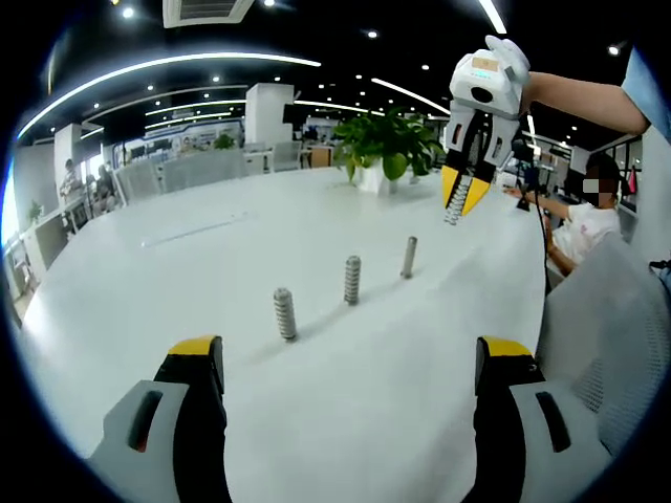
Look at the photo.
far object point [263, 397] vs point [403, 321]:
point [403, 321]
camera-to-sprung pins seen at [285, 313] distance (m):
0.174
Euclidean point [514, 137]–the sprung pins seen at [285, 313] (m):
0.291
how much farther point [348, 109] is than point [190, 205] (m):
4.720
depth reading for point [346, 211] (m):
0.542
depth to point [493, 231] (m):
0.481
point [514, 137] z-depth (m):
0.168
